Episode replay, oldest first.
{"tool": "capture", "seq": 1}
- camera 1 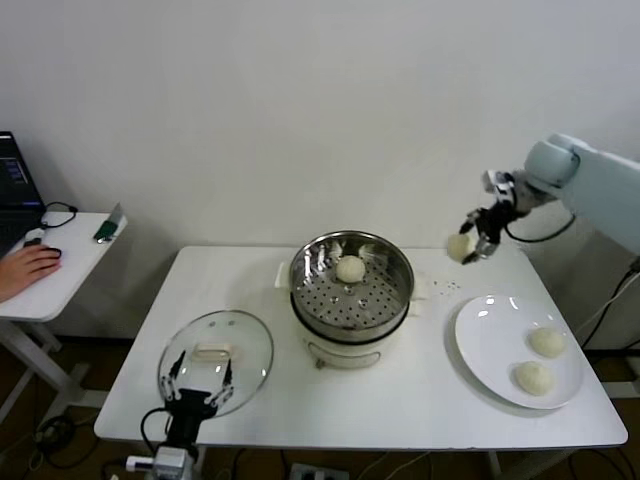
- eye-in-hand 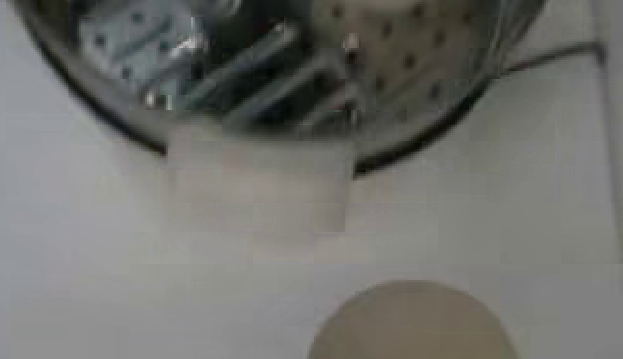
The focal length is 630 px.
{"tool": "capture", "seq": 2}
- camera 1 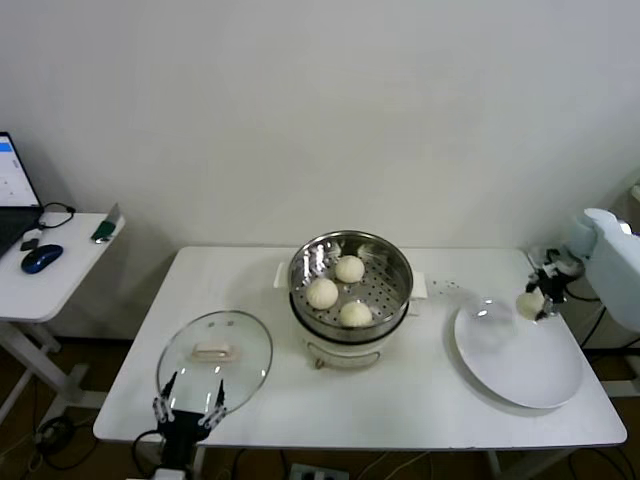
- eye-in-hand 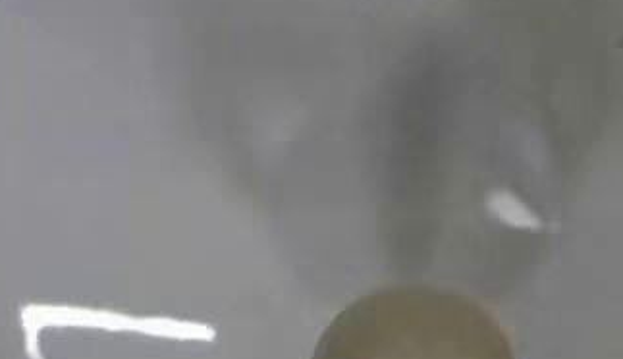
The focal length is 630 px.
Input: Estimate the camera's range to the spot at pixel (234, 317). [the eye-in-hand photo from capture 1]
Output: approx. 18.9 inches
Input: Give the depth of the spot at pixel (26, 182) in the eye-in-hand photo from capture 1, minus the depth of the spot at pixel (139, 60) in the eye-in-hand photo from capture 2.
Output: 8.0 inches
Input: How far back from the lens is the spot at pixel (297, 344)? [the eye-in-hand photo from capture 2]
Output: approx. 11.9 inches
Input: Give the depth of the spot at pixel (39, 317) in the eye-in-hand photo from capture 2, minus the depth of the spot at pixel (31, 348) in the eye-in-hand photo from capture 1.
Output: -6.4 inches
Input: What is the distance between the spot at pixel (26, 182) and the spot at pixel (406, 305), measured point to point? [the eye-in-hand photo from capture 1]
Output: approx. 14.8 inches
